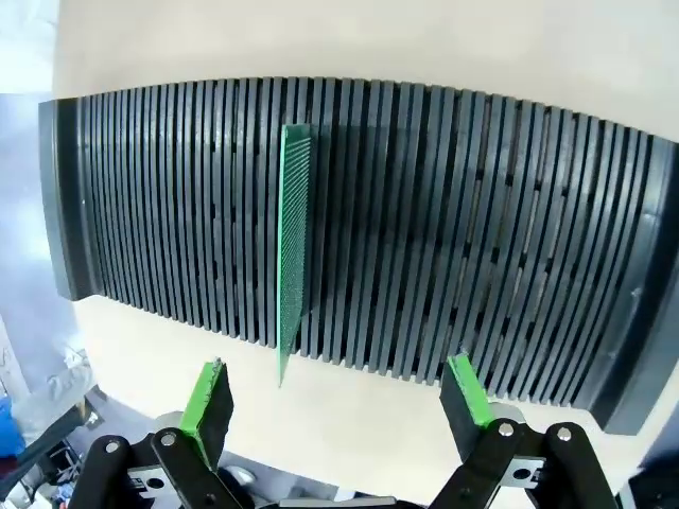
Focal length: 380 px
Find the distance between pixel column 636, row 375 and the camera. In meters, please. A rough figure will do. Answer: About 0.17 m
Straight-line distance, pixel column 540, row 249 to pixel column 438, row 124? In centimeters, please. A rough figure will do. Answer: About 9 cm
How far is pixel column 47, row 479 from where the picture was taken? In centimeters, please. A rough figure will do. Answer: About 184 cm
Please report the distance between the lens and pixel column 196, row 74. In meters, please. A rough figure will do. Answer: About 0.24 m
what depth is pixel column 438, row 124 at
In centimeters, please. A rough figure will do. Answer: About 19 cm
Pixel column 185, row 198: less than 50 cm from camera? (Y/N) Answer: Y
